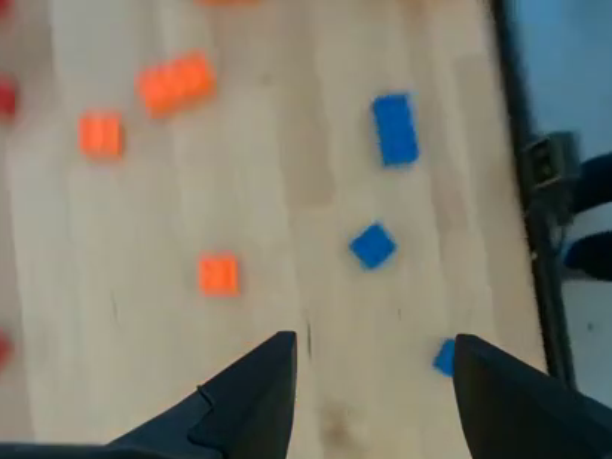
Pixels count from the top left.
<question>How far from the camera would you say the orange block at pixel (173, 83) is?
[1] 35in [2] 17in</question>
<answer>[2]</answer>
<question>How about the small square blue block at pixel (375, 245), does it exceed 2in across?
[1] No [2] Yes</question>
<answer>[1]</answer>
